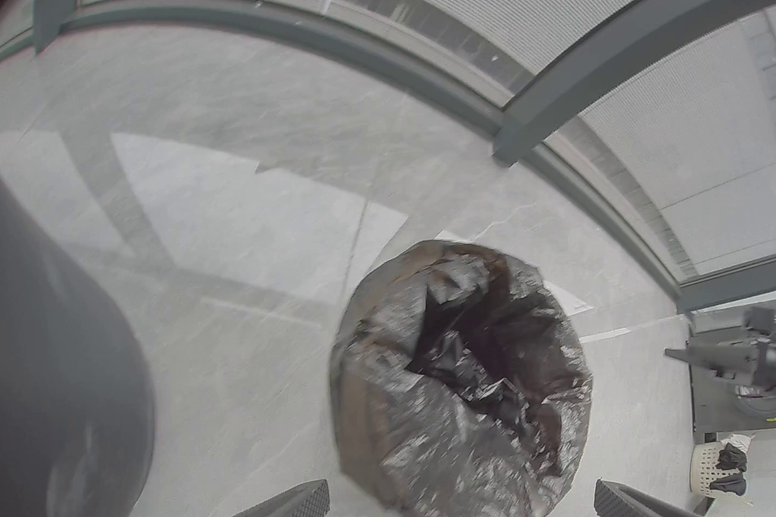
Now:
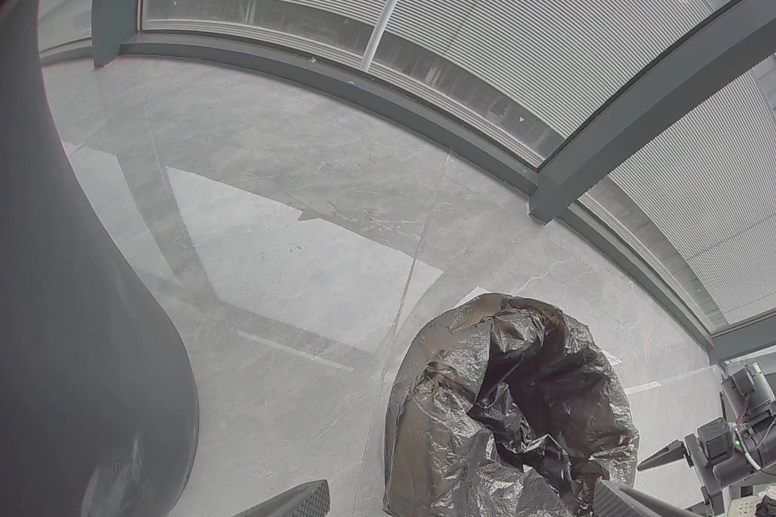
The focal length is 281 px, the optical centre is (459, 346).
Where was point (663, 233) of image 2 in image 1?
[633, 180]
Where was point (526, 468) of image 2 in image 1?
[479, 417]
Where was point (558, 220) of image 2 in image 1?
[524, 162]
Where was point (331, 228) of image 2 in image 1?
[275, 180]
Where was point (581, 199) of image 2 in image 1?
[548, 141]
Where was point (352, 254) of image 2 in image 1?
[298, 205]
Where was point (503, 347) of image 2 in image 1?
[440, 298]
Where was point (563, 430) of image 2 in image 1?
[518, 373]
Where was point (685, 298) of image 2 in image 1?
[654, 247]
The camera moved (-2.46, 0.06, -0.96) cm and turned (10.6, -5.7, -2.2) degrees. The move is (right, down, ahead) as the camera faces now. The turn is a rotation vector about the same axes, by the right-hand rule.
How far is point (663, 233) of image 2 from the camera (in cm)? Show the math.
In image 1: (633, 180)
Lens distortion: too large to triangulate
Estimated depth: about 88.5 cm
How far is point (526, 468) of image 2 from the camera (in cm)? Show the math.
In image 1: (479, 417)
Lens distortion: too large to triangulate
Estimated depth: about 27.3 cm
